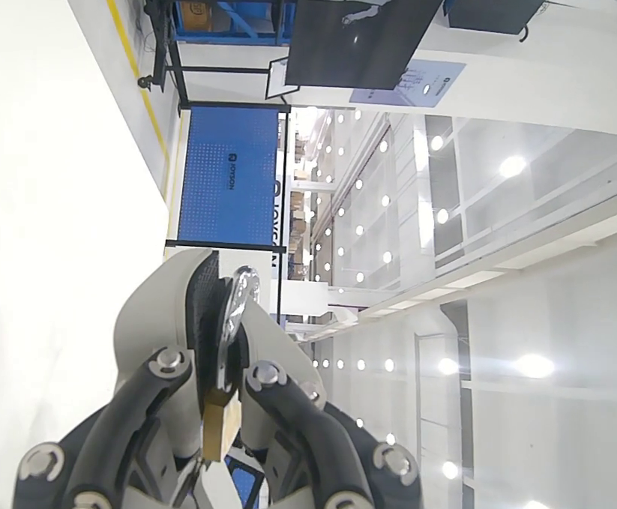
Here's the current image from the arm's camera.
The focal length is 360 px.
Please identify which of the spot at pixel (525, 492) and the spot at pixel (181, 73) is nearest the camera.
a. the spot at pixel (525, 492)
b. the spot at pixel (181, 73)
b

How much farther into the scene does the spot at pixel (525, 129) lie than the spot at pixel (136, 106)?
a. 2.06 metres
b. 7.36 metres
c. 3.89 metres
a

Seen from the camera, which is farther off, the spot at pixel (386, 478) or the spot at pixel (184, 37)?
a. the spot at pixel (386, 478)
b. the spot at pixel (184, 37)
b

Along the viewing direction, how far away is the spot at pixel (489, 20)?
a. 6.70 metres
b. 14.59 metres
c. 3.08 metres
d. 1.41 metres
c

